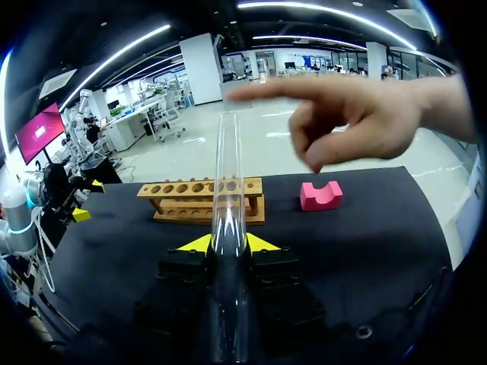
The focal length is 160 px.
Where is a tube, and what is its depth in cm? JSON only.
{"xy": [229, 303], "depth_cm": 7.1}
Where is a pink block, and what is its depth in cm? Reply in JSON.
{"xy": [325, 198], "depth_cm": 27.4}
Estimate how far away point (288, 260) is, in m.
0.069
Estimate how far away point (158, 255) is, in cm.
25.7
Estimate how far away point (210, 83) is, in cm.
415.8
